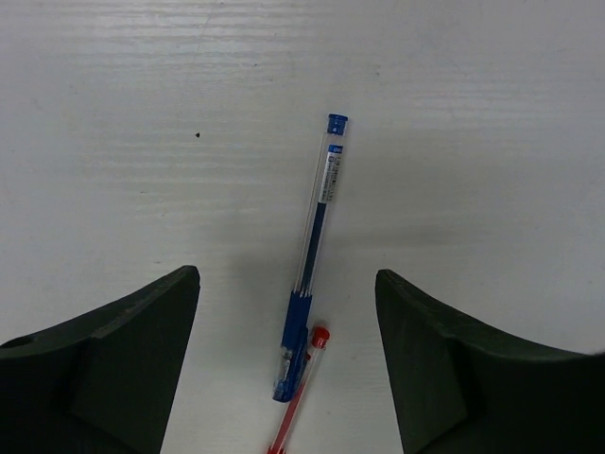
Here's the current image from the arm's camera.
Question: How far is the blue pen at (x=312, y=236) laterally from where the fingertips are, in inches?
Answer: Right by 0.5 inches

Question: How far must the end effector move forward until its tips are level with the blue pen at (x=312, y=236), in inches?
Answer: 1.0 inches

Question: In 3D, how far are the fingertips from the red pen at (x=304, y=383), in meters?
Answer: 0.079 meters

